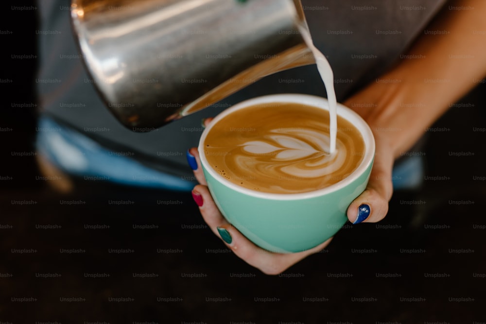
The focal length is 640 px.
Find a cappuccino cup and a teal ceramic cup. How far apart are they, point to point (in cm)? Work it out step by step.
Cappuccino cup: pixel (286, 169), depth: about 41.3 cm
Teal ceramic cup: pixel (291, 208), depth: about 37.9 cm
Gap across the image: about 2.2 cm
Depth gap = 41.3 - 37.9 = 3.4 cm
Straight-line distance = sqrt(gap across the image^2 + depth gap^2) = sqrt(2.2^2 + 3.4^2) = 4.0 cm
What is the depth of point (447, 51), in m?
0.536
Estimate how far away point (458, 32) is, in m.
0.536
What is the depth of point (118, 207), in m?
0.587
